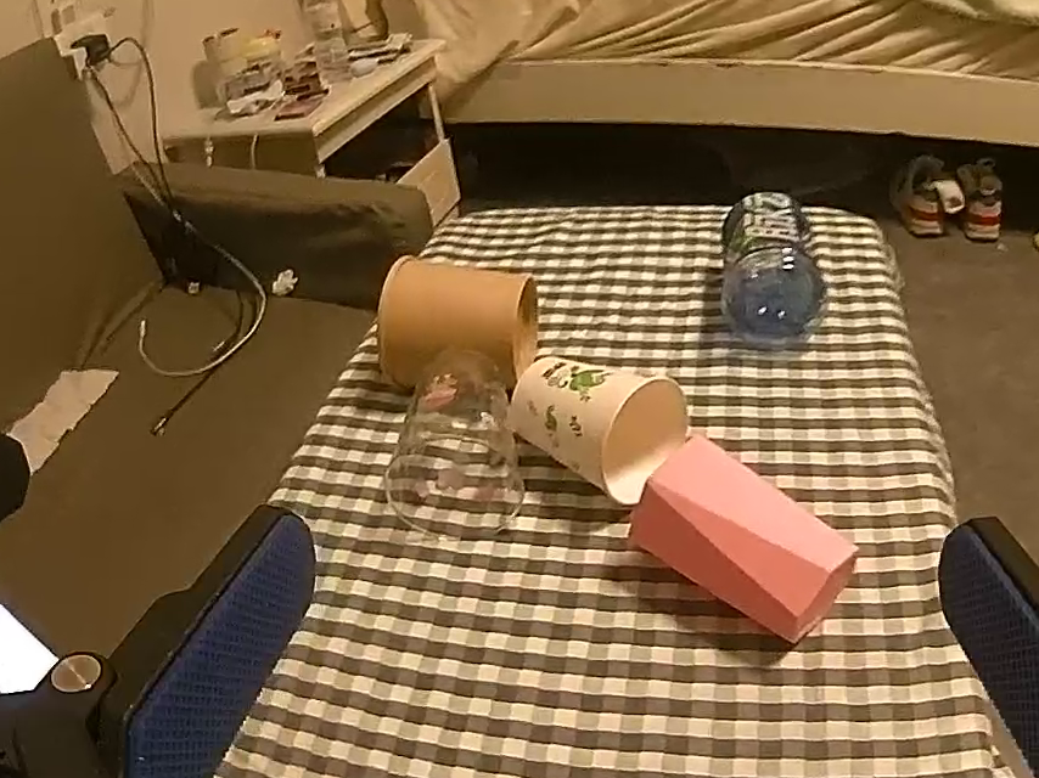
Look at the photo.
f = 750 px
Hauling the white cup @ x=596, y=427 over to the blue bottle @ x=767, y=275, which side of the white cup @ x=596, y=427 is the leading side, left or right? right
Treating the image as a 2D array with row 0 at the bottom, is the pink cup @ x=740, y=554 in a lower-numbered row than the blue bottle @ x=767, y=275? yes
If a person has spotted the blue bottle @ x=767, y=275, is looking leftward in the picture the right advice for finding the white cup @ x=596, y=427? yes
Would a person facing the camera need to reach to their right to get the pink cup @ x=740, y=554? no
Which of the two gets the larger horizontal pixel coordinate, the brown cup @ x=456, y=323 or the pink cup @ x=740, y=554? the pink cup
